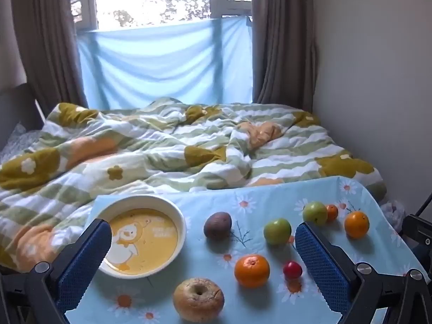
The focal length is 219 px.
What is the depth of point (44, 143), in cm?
90.2
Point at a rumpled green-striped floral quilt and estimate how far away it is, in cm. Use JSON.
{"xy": [153, 151], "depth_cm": 92.2}
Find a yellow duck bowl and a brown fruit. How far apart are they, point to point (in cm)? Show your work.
Yellow duck bowl: at (142, 239), depth ≈ 38.7 cm
Brown fruit: at (217, 224), depth ≈ 38.2 cm
Difference in the image plane ≈ 14.7 cm
Depth difference = 38.7 - 38.2 = 0.5 cm
Straight-line distance = √(difference in the image plane² + depth difference²) = √(14.7² + 0.5²) = 14.7 cm
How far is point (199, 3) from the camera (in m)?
1.253
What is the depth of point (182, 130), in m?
1.159
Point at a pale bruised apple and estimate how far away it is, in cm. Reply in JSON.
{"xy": [199, 299], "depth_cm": 24.3}
